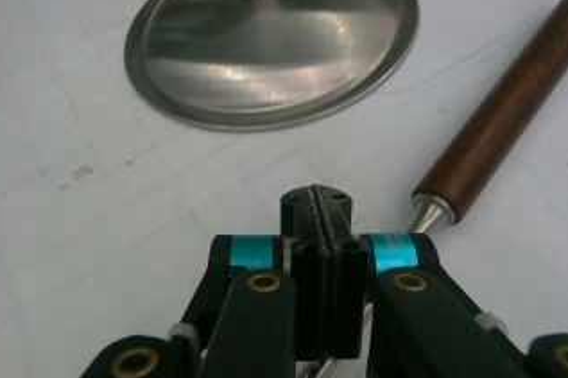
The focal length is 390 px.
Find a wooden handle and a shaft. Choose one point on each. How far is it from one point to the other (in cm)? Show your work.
Wooden handle: at (515, 103), depth ≈ 13.3 cm
Shaft: at (429, 221), depth ≈ 12.3 cm
Difference in the image plane ≈ 5.3 cm
Depth difference = 13.3 - 12.3 = 1.0 cm
Distance = √(difference in the image plane² + depth difference²) = √(5.3² + 1.0²) = 5.4 cm
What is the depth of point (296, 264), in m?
0.074
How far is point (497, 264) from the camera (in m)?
0.120
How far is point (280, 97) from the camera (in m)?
0.163
